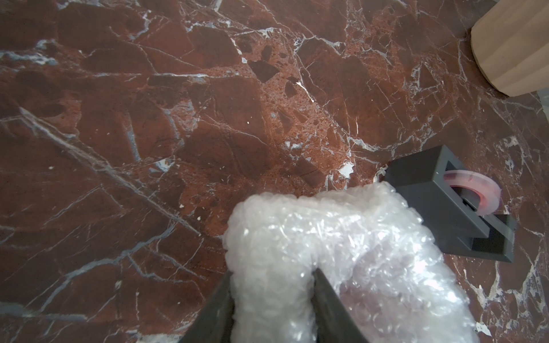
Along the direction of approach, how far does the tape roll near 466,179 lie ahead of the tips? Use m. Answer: 0.087 m forward.
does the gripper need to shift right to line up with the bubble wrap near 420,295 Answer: yes
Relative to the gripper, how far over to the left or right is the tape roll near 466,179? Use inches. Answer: For the tape roll near 466,179: 6.8 in to the right.
